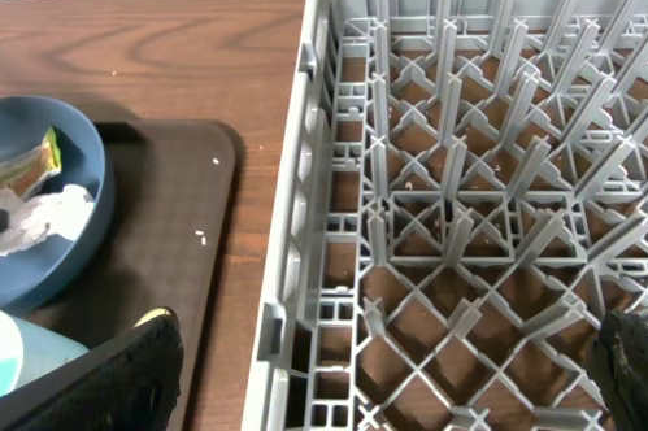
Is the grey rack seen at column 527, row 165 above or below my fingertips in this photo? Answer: Above.
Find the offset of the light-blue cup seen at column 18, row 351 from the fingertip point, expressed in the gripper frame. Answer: 20.0 cm to the left; 10.3 cm down; 10.1 cm forward.
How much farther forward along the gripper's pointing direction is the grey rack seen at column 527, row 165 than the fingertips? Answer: 20.6 cm.
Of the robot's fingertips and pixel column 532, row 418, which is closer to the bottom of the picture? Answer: Pixel column 532, row 418.
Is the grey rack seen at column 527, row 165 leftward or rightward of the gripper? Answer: Right.
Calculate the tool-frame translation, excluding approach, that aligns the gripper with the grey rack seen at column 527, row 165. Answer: 10.2 cm to the right; 3.2 cm down.
